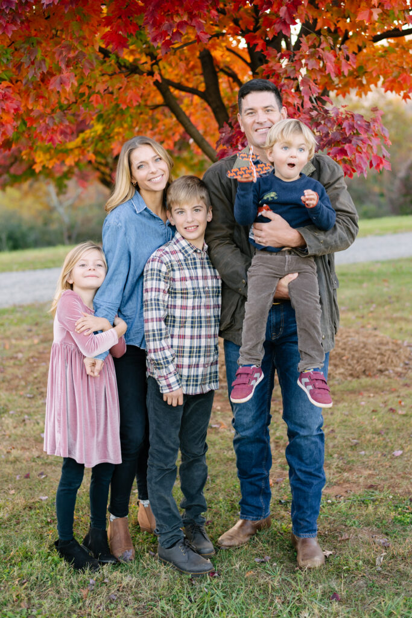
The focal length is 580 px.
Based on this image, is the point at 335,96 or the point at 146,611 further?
the point at 335,96

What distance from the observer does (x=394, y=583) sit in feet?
9.50

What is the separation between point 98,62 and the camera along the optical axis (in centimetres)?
477

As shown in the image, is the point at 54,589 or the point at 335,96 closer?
the point at 54,589

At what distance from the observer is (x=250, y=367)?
2.98m

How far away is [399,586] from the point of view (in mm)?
2863

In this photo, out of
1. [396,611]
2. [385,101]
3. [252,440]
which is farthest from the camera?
[385,101]

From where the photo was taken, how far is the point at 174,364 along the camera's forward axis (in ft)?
9.74

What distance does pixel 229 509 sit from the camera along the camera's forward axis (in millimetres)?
3803

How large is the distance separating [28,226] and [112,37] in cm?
2744

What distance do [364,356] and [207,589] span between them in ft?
14.9

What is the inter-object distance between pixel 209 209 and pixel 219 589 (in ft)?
6.32

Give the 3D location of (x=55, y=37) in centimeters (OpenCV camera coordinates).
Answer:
(-112, -202, 432)

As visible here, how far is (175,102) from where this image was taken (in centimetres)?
594

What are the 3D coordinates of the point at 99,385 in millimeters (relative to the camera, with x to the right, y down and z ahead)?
(-552, 400, 3027)

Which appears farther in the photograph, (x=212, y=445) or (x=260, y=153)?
(x=212, y=445)

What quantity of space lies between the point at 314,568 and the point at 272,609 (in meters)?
0.40

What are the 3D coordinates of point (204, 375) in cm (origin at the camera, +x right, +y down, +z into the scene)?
(-1, 35, 308)

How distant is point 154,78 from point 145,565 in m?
4.02

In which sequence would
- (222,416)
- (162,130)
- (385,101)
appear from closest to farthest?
(222,416), (162,130), (385,101)

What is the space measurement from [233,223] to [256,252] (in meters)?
0.23

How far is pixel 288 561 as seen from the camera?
3.10 metres

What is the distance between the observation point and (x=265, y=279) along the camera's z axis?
294 centimetres
